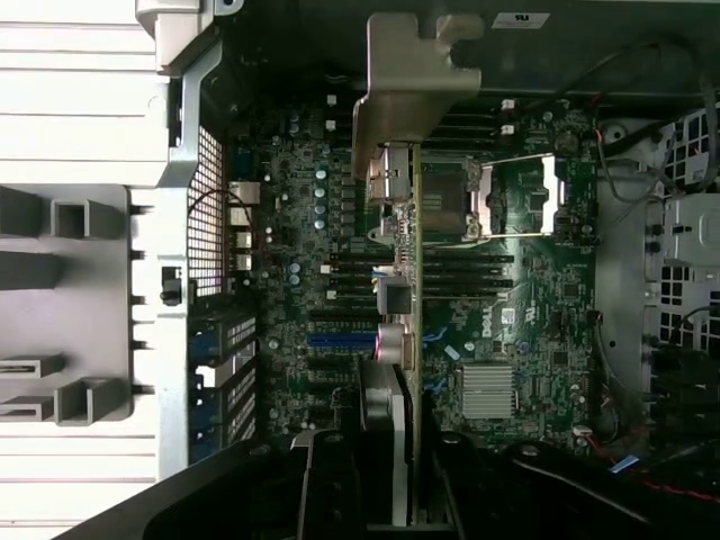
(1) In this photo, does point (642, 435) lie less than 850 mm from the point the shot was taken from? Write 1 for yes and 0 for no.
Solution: 1
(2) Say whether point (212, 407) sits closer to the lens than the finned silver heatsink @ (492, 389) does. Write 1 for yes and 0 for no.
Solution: 1
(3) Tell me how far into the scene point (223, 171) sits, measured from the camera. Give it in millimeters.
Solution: 333 mm.
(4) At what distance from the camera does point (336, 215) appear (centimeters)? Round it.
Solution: That's 37 cm.
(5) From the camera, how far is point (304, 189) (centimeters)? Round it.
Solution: About 37 cm.
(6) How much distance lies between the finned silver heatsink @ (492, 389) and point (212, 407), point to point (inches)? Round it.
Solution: That's roughly 9 in.
